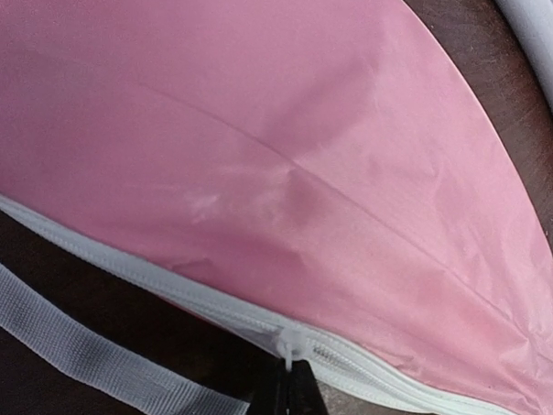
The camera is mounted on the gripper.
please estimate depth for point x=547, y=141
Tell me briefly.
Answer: Roughly 221 mm.
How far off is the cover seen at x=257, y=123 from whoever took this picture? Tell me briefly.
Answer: It's 113 mm away.
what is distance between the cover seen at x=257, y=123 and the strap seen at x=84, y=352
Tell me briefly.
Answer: 100 mm
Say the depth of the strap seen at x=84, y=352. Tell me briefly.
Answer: Close to 76 mm.
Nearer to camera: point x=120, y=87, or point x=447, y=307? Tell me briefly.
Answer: point x=120, y=87
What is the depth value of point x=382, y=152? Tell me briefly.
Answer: 133 mm.
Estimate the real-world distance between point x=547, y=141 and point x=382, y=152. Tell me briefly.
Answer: Roughly 243 mm in a straight line.
